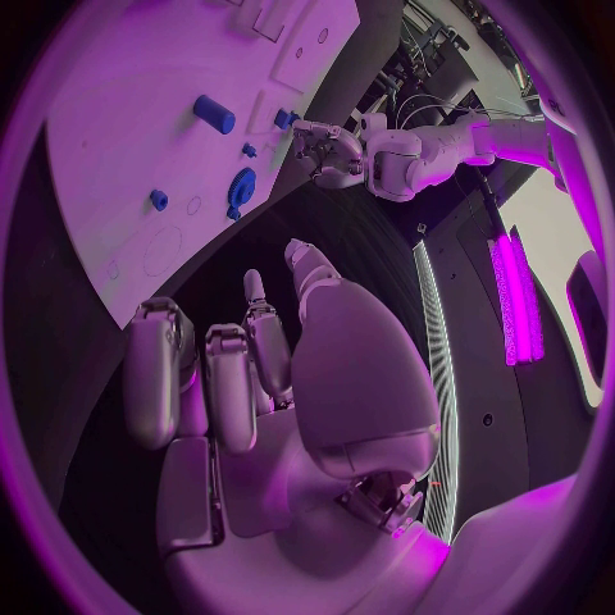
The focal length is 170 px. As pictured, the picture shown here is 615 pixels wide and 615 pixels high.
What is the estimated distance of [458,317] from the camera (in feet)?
4.097

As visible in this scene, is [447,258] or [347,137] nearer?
[347,137]

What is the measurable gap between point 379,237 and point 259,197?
1756 millimetres

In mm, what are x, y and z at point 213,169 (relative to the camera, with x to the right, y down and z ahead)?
(-112, -137, 173)

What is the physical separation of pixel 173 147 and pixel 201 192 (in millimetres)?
80

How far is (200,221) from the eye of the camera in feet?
0.703

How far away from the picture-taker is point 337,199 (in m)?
1.549

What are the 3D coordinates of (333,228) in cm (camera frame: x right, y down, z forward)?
(23.4, -47.4, 124.2)

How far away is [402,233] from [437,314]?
1.498m

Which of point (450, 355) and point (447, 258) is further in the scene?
point (447, 258)

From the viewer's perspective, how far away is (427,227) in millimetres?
2387

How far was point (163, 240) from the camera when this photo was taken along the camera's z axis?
16.1cm

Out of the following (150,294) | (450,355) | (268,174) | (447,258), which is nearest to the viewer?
(150,294)

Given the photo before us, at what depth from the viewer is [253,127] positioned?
173mm

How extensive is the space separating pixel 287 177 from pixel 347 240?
0.946 m

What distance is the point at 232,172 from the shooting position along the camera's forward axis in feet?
0.696

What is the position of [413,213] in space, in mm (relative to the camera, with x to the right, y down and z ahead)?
(1840, -1253, 2378)

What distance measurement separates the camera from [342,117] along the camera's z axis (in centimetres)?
45.2

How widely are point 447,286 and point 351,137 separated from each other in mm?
2058

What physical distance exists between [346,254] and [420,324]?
41.74 inches

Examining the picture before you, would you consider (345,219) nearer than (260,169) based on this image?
No

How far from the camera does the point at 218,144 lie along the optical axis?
0.150 meters

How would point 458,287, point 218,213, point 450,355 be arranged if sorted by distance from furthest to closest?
1. point 458,287
2. point 450,355
3. point 218,213
